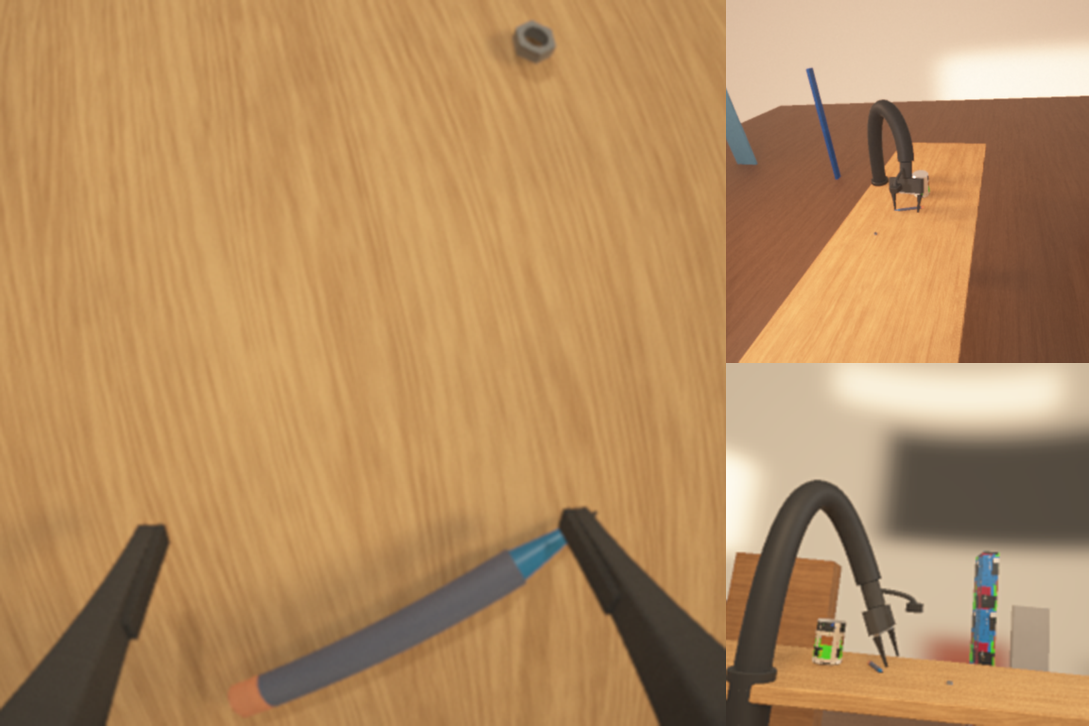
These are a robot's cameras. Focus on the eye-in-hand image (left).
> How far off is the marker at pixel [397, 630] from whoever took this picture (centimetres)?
13.6 centimetres
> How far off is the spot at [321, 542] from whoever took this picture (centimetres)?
14.8 centimetres
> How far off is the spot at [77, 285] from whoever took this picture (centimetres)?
15.1 centimetres
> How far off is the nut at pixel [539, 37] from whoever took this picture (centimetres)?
14.1 centimetres
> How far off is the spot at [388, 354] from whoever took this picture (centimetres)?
14.7 centimetres
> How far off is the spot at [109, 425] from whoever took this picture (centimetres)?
15.1 centimetres
